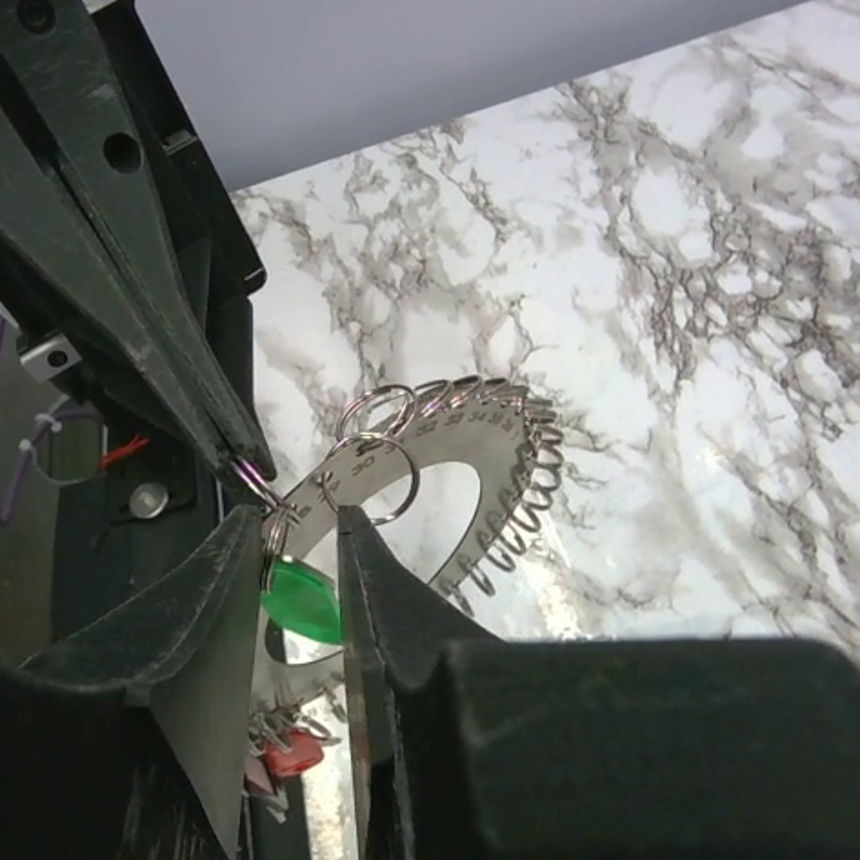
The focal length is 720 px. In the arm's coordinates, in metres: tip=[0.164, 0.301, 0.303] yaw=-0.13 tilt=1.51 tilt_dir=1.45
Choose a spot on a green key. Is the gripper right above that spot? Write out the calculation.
Green key: pixel (299, 604)
Spot straight below the gripper: (311, 546)
Error right in the image ≈ -0.005 m
Error up in the image ≈ -0.010 m
Image right, in the arm's axes = (cos(yaw), sin(yaw)) = (cos(-0.13), sin(-0.13)) = (0.992, -0.130)
Image up, in the arm's axes = (-sin(yaw), cos(yaw)) = (0.130, 0.992)
Move = error right × image right + error up × image up = -0.005 × (0.992, -0.130) + (-0.010) × (0.130, 0.992) = (-0.006, -0.009) m
Goal = tip + move = (0.164, 0.301) + (-0.006, -0.009) = (0.158, 0.292) m
Distance to move = √((-0.006)² + (-0.009)²) = 0.011 m
Lined up (within 0.02 m)? 0.011 < 0.02, so yes
